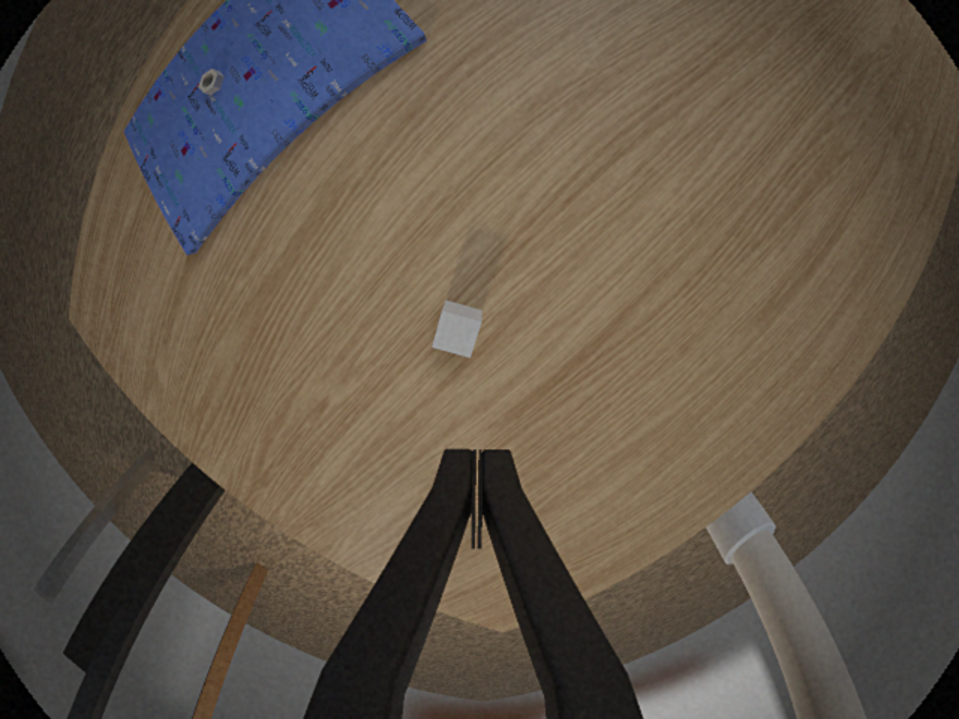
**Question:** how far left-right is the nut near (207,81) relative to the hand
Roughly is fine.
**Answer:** Probably 19 centimeters left.

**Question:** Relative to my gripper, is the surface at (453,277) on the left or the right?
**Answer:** Confirmed: left.

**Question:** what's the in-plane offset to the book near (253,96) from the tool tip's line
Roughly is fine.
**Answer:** About 15 centimeters left and 17 centimeters up.

